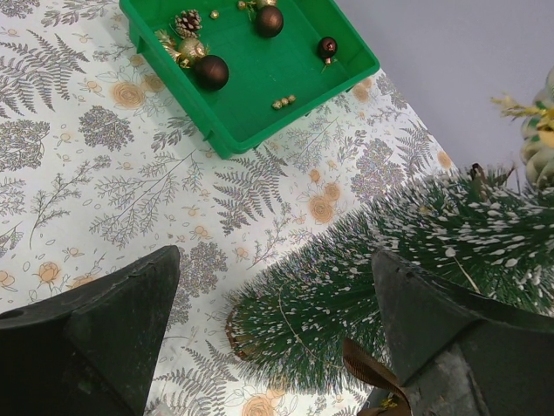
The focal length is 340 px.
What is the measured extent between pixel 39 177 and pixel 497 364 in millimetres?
432

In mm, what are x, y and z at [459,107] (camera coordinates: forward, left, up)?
(711, -384, 211)

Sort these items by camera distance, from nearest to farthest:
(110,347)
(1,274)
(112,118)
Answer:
(110,347)
(1,274)
(112,118)

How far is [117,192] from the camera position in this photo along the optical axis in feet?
1.310

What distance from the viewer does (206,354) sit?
1.273ft

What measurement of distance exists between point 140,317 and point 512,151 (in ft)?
2.632

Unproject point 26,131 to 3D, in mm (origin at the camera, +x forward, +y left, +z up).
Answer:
(375, 278, 85)

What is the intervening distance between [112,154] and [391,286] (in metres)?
0.387

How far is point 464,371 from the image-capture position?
74mm

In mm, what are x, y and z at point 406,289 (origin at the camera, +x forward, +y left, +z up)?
(107, -41, -26)

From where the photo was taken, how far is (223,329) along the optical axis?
1.330 ft

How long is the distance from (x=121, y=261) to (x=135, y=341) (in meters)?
0.304

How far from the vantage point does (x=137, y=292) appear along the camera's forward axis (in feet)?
0.342

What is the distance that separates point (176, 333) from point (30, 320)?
341 mm

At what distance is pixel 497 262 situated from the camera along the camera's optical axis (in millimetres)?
147

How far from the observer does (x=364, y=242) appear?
0.189 metres

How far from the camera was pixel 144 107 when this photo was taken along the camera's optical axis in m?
0.449

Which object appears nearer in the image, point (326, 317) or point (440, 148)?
point (326, 317)

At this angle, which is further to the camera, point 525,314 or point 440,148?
point 440,148

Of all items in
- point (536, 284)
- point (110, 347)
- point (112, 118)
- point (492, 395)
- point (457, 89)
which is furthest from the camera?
point (457, 89)

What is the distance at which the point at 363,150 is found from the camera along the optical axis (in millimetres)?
619

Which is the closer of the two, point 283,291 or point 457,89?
point 283,291

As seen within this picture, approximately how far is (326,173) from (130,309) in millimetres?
485
